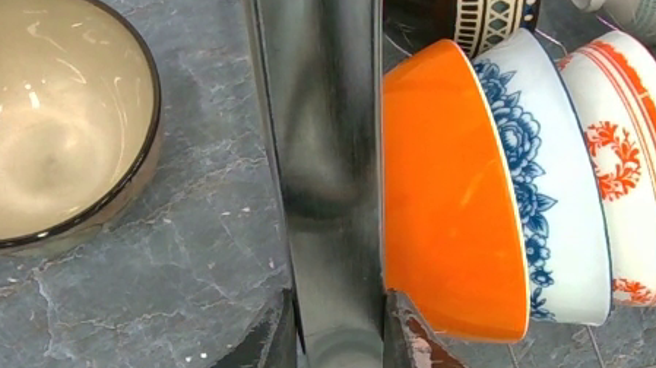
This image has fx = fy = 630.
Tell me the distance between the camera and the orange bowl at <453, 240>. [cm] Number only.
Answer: 19.6
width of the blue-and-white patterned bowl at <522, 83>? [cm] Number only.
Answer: 2.4
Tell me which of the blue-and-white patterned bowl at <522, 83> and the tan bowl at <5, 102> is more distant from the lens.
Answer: tan bowl
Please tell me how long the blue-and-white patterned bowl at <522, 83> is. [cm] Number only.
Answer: 10.3
